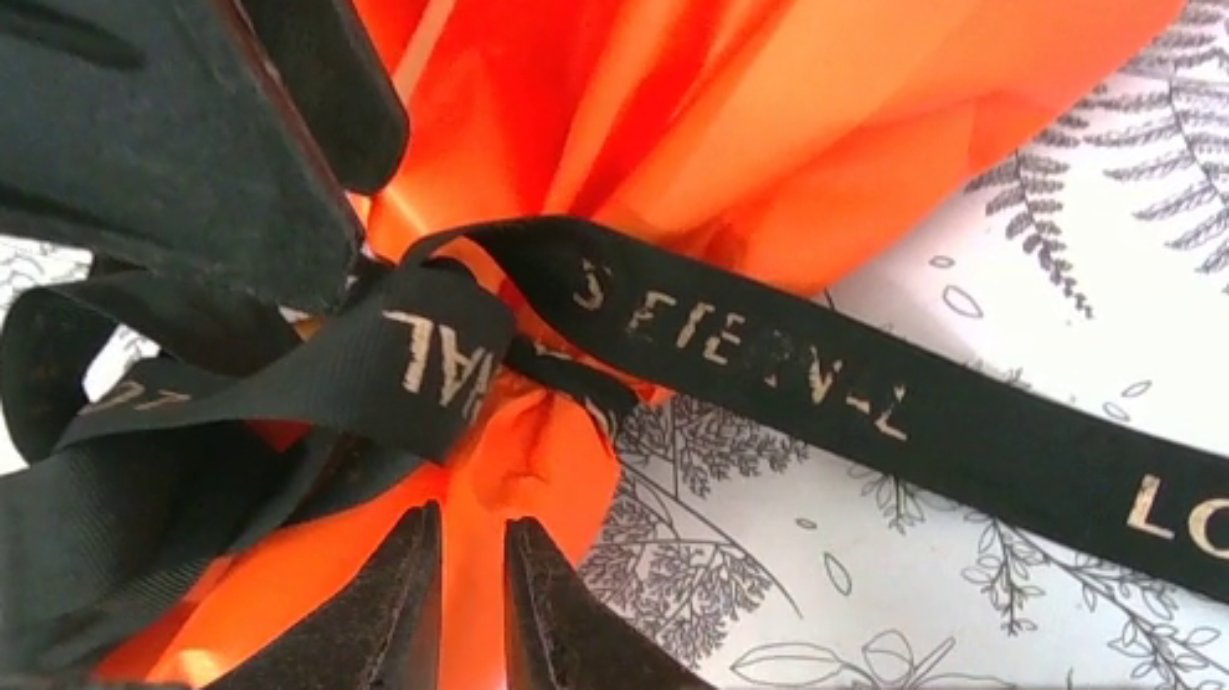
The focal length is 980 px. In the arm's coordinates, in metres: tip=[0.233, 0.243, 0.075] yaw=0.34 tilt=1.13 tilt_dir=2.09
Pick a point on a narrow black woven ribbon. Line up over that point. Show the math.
Narrow black woven ribbon: pixel (147, 482)
Spot straight below the gripper: (494, 542)
Gap right in the picture ≈ -0.047 m
Gap up in the picture ≈ 0.008 m
Picture right, in the arm's axes = (cos(yaw), sin(yaw)) = (cos(0.34), sin(0.34)) = (0.943, 0.333)
Picture up, in the arm's axes = (-sin(yaw), cos(yaw)) = (-0.333, 0.943)
Move = gap right × picture right + gap up × picture up = -0.047 × (0.943, 0.333) + 0.008 × (-0.333, 0.943) = (-0.047, -0.008) m
Goal = tip + move = (0.233, 0.243) + (-0.047, -0.008) = (0.186, 0.235) m
Distance to move = √((-0.047)² + (-0.008)²) = 0.048 m
Already lined up (within 0.02 m)? 0.048 ≥ 0.02, so no
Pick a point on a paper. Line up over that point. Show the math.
Paper: pixel (1098, 271)
Spot straight below the gripper: (494, 542)
Gap right in the picture ≈ 0.103 m
Gap up in the picture ≈ 0.054 m
Picture right, in the arm's axes = (cos(yaw), sin(yaw)) = (cos(0.34), sin(0.34)) = (0.943, 0.333)
Picture up, in the arm's axes = (-sin(yaw), cos(yaw)) = (-0.333, 0.943)
Move = gap right × picture right + gap up × picture up = 0.103 × (0.943, 0.333) + 0.054 × (-0.333, 0.943) = (0.079, 0.085) m
Goal = tip + move = (0.233, 0.243) + (0.079, 0.085) = (0.312, 0.328) m
Distance to move = √(0.079² + 0.085²) = 0.116 m
Already lined up (within 0.02 m)? 0.116 ≥ 0.02, so no
